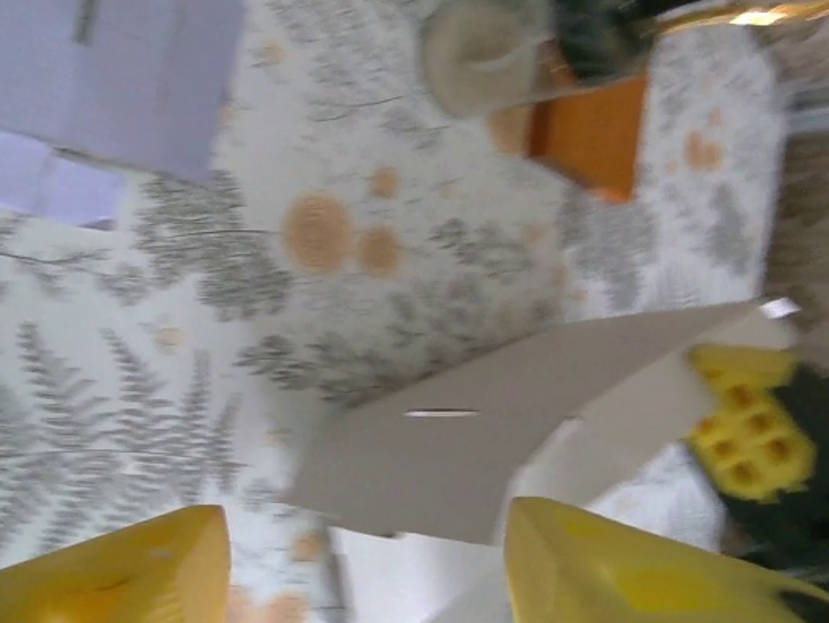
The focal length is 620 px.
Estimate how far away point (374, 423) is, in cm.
29.5
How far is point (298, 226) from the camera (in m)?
0.307
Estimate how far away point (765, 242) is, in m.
0.711
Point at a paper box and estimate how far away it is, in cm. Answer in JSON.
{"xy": [563, 412], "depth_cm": 21.9}
